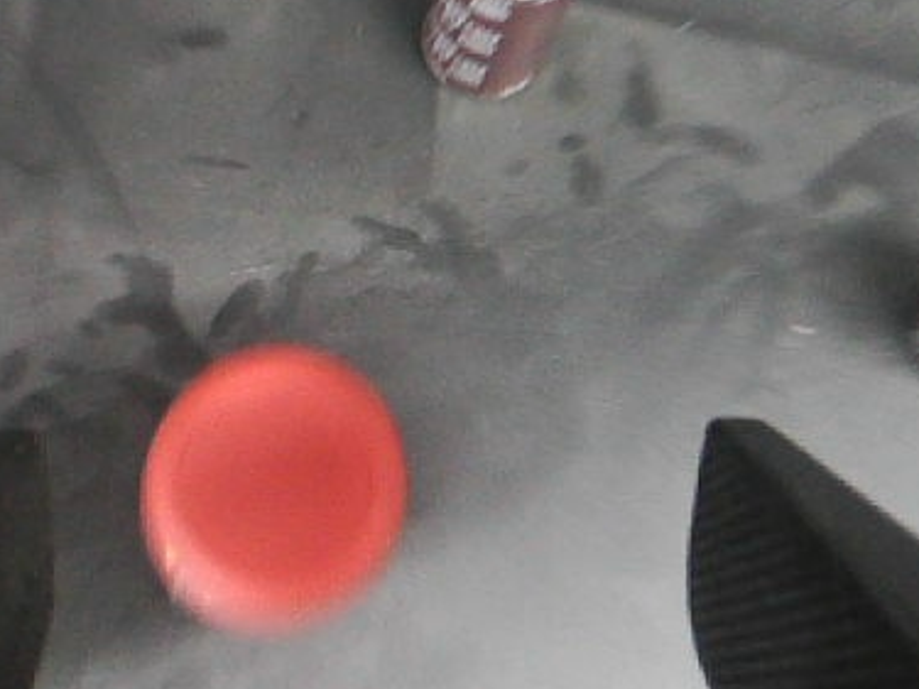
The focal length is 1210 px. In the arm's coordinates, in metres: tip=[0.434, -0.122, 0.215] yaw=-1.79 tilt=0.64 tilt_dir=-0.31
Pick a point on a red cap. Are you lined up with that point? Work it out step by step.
Red cap: pixel (278, 486)
Spot straight below the gripper: (342, 509)
Offset right in the image ≈ -0.010 m
Offset up in the image ≈ 0.003 m
Image right, in the arm's axes = (cos(yaw), sin(yaw)) = (cos(-1.79), sin(-1.79)) = (-0.217, -0.976)
Image up, in the arm's axes = (-sin(yaw), cos(yaw)) = (0.976, -0.217)
Move = offset right · image right + offset up · image up = -0.010 · (-0.217, -0.976) + 0.003 · (0.976, -0.217) = (0.005, 0.009) m
New position = tip + move = (0.434, -0.122) + (0.005, 0.009) = (0.439, -0.113) m
Length of the move = √(0.005² + 0.009²) = 0.010 m
Lined up (within 0.02 m)? 0.010 < 0.02, so yes
